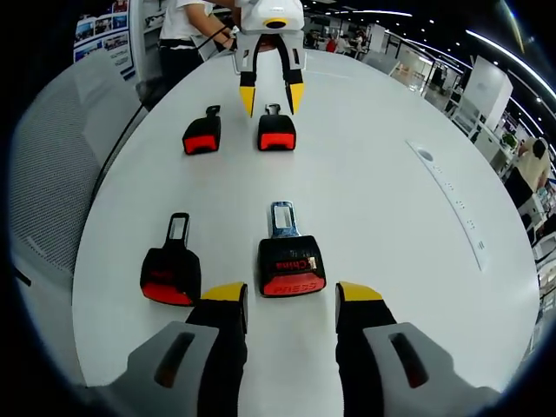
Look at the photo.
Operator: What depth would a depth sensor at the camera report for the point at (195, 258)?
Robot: I'd estimate 13.6 centimeters.
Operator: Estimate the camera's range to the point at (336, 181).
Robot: That's 22.4 centimeters.
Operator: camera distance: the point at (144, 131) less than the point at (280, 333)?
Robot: No.
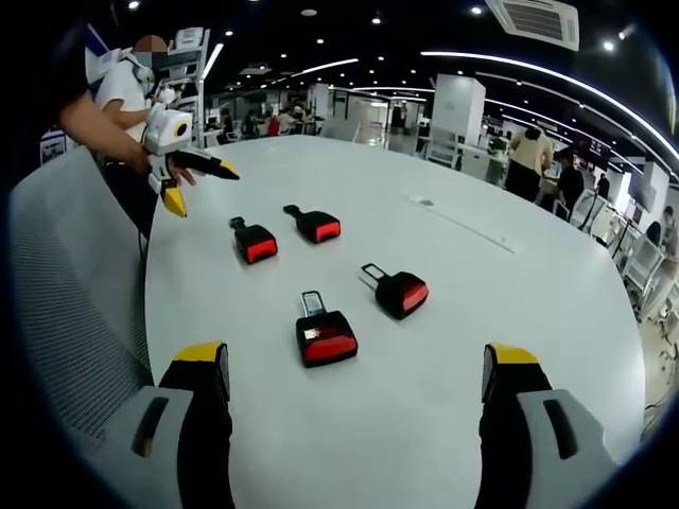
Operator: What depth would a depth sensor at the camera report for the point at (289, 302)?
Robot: I'd estimate 25.4 centimeters.
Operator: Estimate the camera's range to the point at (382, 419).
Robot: That's 14.8 centimeters.
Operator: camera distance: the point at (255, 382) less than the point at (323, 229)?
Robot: Yes.
